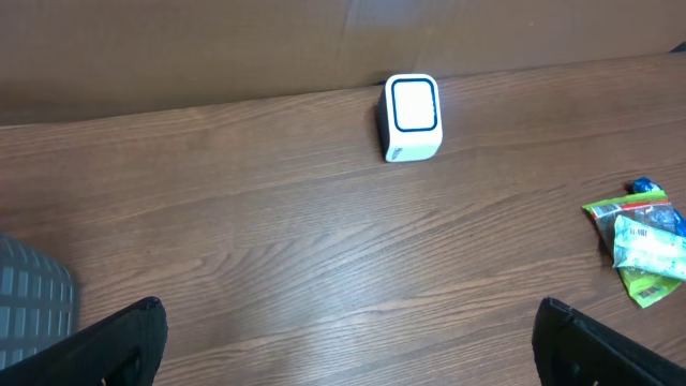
Question: How much farther forward along the tool axis is the grey bin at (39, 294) than the fingertips? Round it.
Answer: 8 inches

Question: Relative to my gripper, is the grey bin on the left or the right?
Answer: left

